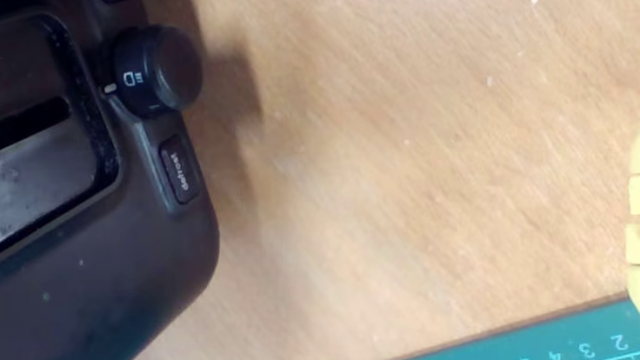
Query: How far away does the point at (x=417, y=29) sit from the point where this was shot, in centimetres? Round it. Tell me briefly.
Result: The camera sees the point at (x=417, y=29) at a depth of 29 cm.
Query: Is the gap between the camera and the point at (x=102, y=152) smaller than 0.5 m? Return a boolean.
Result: True
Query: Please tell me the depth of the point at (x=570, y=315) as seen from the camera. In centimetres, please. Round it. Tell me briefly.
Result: The depth of the point at (x=570, y=315) is 30 cm.
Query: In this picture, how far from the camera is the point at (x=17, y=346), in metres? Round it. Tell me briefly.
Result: The distance between the lens and the point at (x=17, y=346) is 0.21 m.
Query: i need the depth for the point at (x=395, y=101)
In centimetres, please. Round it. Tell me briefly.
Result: The z-distance from the camera to the point at (x=395, y=101) is 30 cm.
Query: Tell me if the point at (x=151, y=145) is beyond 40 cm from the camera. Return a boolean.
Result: False
